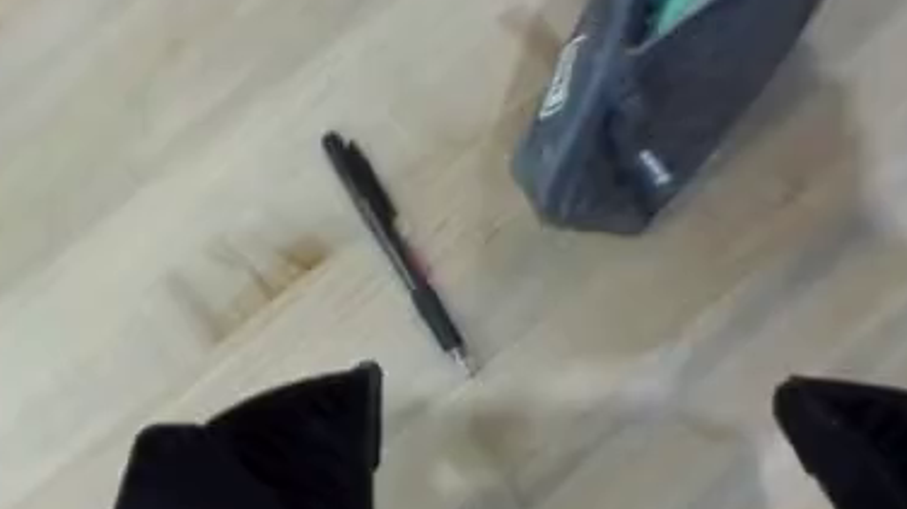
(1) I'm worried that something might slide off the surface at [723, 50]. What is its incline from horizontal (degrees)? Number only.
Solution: 64
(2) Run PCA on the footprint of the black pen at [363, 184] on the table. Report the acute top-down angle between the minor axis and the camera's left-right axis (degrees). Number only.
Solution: 31
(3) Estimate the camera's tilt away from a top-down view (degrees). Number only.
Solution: 14
